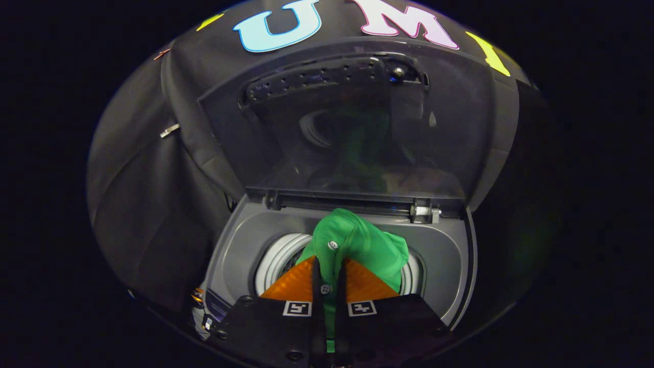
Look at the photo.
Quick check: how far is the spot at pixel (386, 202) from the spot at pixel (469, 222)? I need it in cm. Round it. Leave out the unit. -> 13
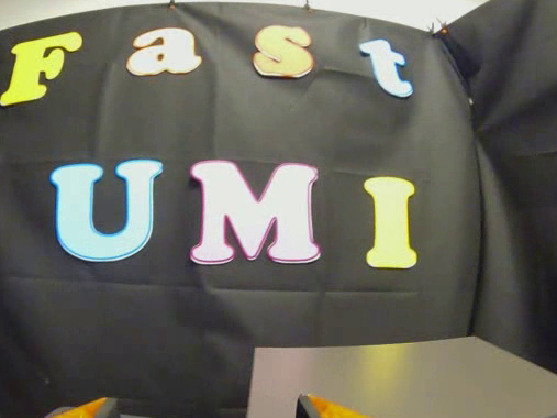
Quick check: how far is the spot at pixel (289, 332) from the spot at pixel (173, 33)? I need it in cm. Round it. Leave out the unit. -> 112
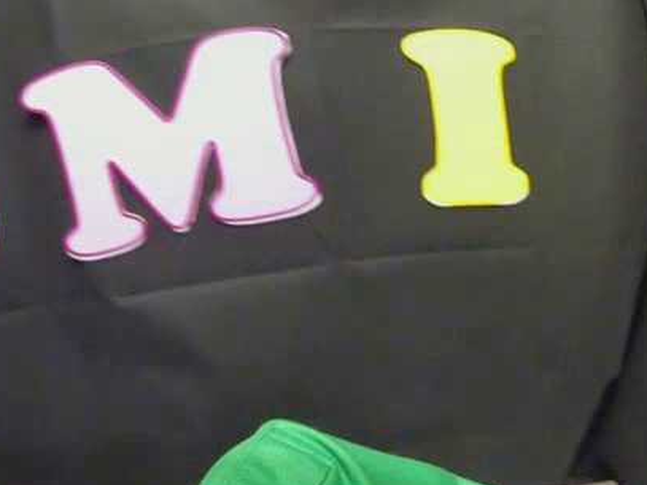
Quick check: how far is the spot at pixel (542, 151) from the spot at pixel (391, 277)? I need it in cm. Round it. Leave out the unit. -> 33
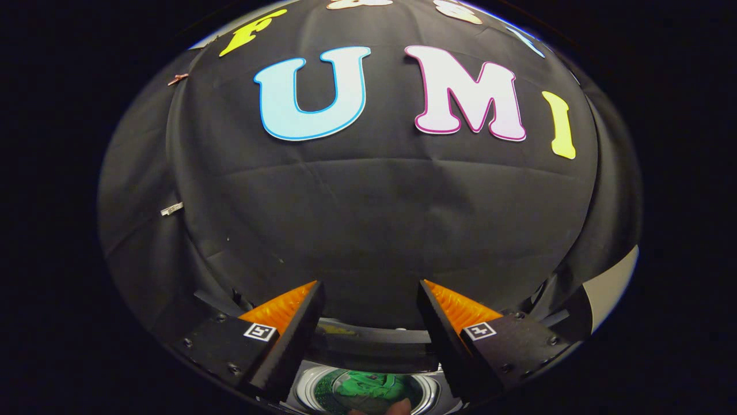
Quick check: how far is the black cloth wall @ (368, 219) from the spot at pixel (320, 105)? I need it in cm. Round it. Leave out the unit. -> 36
